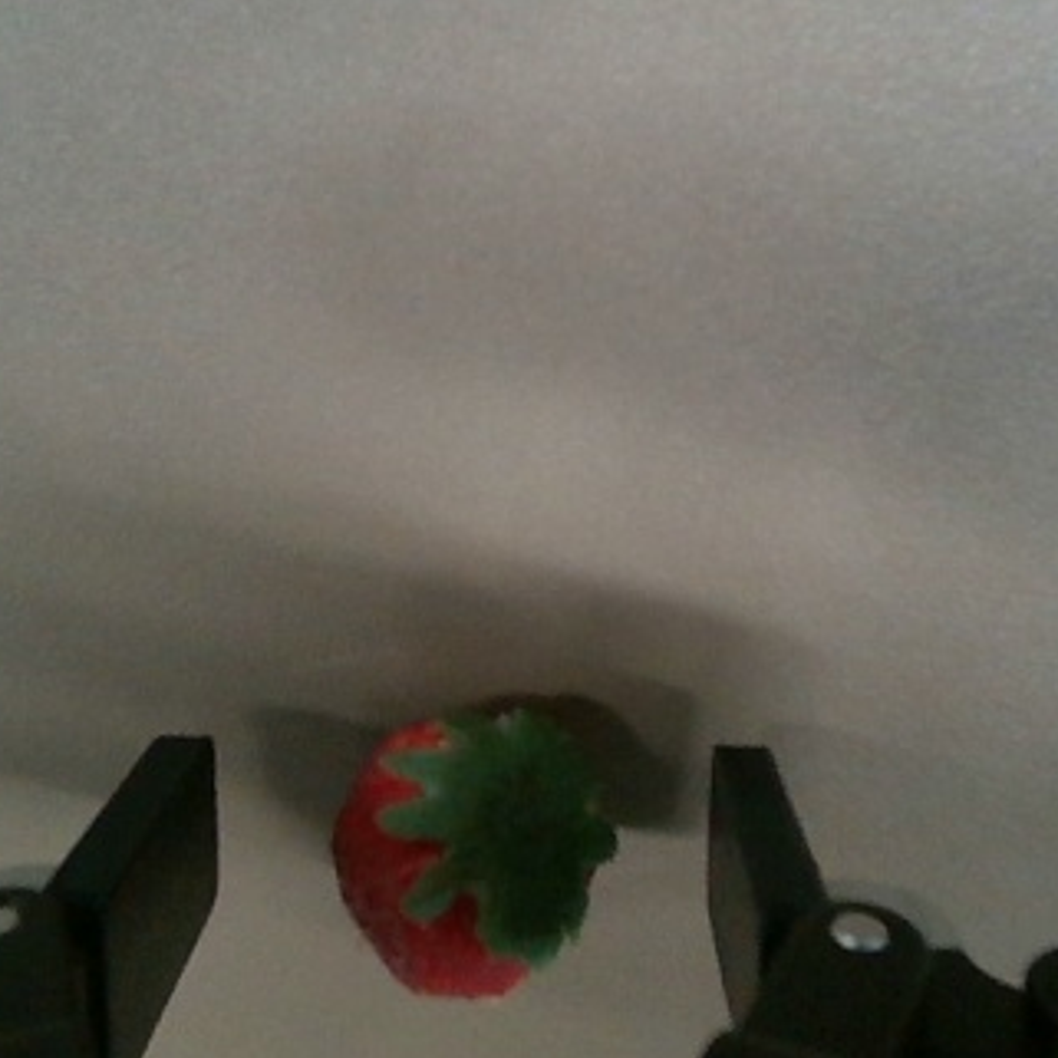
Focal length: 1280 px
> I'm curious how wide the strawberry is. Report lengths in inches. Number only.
1.2
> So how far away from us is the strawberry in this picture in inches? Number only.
5.6
